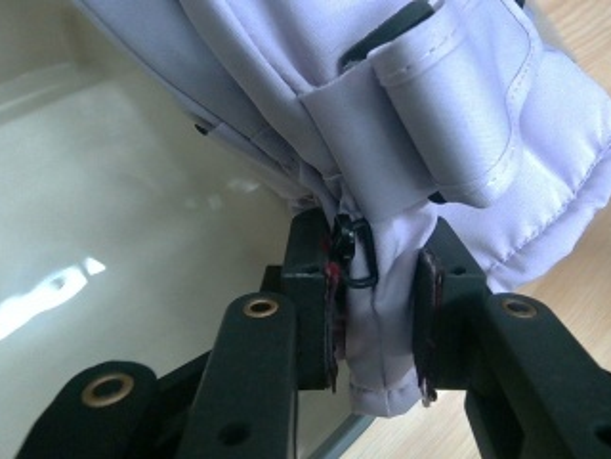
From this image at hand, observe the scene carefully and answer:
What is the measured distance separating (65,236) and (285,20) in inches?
7.97

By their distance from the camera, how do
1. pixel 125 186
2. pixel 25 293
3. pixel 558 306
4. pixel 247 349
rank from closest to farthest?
pixel 247 349 → pixel 25 293 → pixel 125 186 → pixel 558 306

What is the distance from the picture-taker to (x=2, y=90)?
0.244 meters

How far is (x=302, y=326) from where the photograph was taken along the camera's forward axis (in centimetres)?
7.8

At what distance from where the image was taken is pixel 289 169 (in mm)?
89

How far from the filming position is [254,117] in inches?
3.29

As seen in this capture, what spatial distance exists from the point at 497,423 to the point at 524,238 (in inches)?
1.89

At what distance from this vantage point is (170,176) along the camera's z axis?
0.249 meters

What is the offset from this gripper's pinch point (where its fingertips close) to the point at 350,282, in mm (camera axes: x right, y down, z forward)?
(-7, 4, -26)

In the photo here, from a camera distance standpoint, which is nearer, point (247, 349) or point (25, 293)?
point (247, 349)

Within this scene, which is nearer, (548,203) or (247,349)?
(247,349)

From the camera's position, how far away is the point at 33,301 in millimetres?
210

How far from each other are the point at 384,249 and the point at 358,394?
38 mm

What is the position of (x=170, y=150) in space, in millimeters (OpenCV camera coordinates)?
(-82, -49, 256)

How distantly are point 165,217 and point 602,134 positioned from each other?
0.209 meters

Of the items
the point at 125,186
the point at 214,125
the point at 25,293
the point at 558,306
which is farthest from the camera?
the point at 558,306

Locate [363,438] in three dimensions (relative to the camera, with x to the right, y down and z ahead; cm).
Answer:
(3.1, 11.2, 22.0)

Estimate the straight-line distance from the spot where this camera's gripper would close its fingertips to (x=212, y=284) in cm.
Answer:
14.0

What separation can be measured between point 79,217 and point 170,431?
198mm

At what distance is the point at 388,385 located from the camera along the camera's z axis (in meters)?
0.095

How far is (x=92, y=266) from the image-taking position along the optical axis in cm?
22.2

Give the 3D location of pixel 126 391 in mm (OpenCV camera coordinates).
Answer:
(-25, 23, 60)

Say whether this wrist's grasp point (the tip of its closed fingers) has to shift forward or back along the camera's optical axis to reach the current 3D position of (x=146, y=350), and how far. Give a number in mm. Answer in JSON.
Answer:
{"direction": "forward", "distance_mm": 101}

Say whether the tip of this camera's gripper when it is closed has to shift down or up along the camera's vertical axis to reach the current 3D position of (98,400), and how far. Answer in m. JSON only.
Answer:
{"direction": "down", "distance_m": 0.017}

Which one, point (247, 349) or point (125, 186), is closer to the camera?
point (247, 349)

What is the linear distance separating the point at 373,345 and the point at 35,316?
0.622ft

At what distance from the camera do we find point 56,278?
21.6 cm
